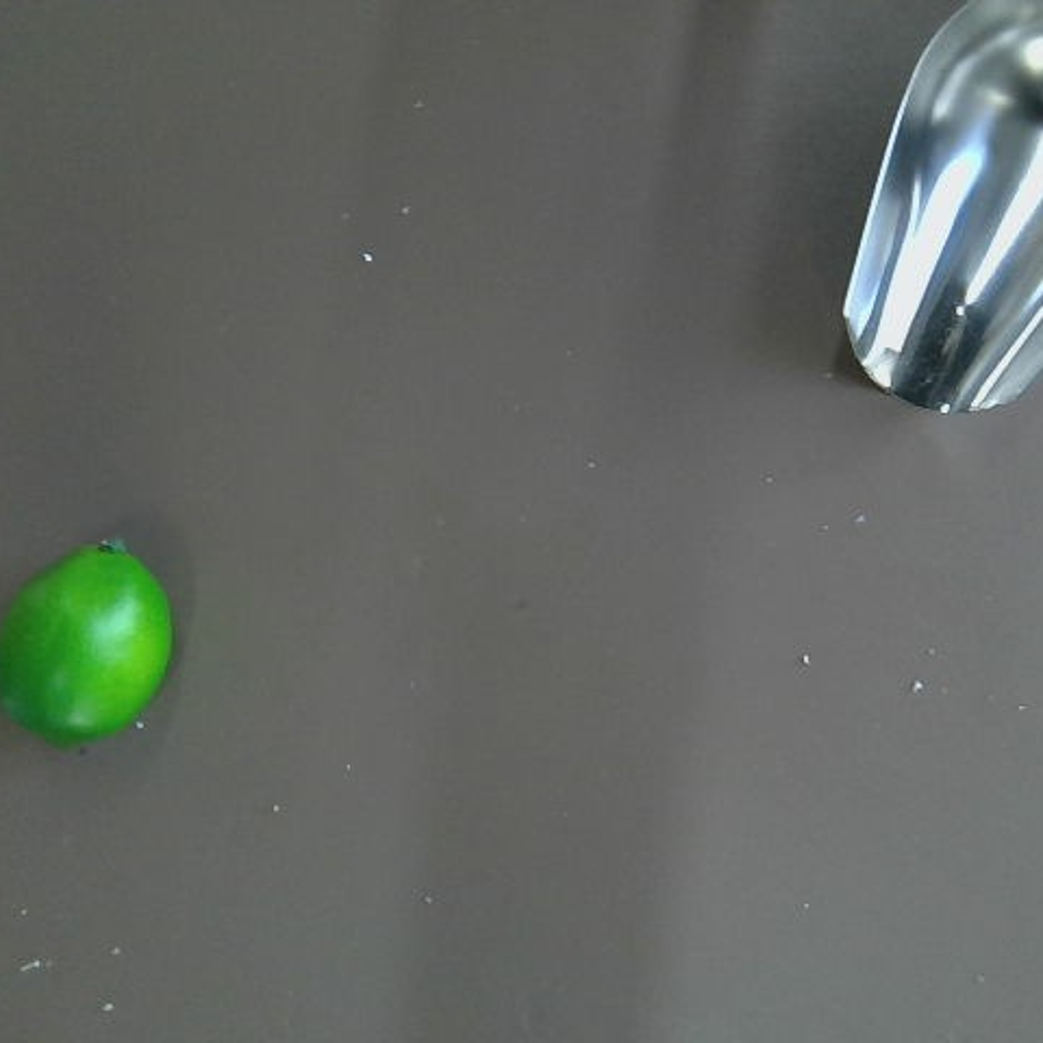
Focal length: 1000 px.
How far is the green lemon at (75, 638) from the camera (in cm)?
33.9
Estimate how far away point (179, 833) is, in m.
0.380
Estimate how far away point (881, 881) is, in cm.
35.9
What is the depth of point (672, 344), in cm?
37.9
